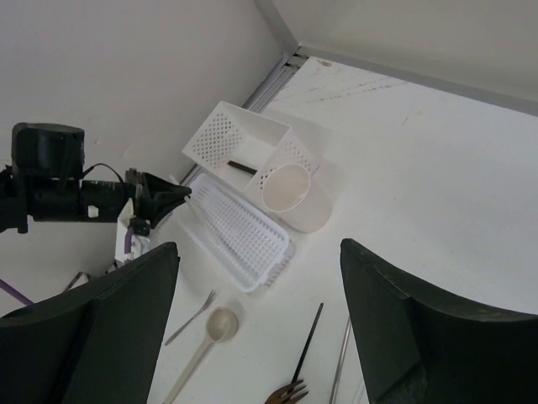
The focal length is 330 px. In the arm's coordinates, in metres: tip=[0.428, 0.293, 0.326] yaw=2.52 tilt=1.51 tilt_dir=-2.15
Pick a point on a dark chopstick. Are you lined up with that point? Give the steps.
Dark chopstick: at (303, 355)
Going straight down, the gripper lands at: (400, 360)
Error right in the image: about -0.114 m
Error up in the image: about 0.017 m
Image right, in the arm's axes = (cos(yaw), sin(yaw)) = (cos(2.52), sin(2.52)) = (-0.813, 0.582)
Image up, in the arm's axes = (-sin(yaw), cos(yaw)) = (-0.582, -0.813)
Move = error right * image right + error up * image up = -0.114 * (-0.813, 0.582) + 0.017 * (-0.582, -0.813) = (0.083, -0.080) m
Target = tip + move = (0.428, 0.293) + (0.083, -0.080) = (0.511, 0.213) m
Distance to move = sqrt(0.083^2 + (-0.080)^2) = 0.115 m
Lined up (within 0.02 m)? 0.115 >= 0.02, so no
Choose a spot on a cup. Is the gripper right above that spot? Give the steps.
Cup: at (292, 195)
Going straight down, the gripper lands at: (400, 360)
Error right in the image: about -0.097 m
Error up in the image: about 0.230 m
Image right, in the arm's axes = (cos(yaw), sin(yaw)) = (cos(2.52), sin(2.52)) = (-0.813, 0.582)
Image up, in the arm's axes = (-sin(yaw), cos(yaw)) = (-0.582, -0.813)
Move = error right * image right + error up * image up = -0.097 * (-0.813, 0.582) + 0.230 * (-0.582, -0.813) = (-0.055, -0.243) m
Target = tip + move = (0.428, 0.293) + (-0.055, -0.243) = (0.373, 0.050) m
Distance to move = sqrt((-0.055)^2 + (-0.243)^2) = 0.249 m
Lined up (within 0.02 m)? 0.249 >= 0.02, so no
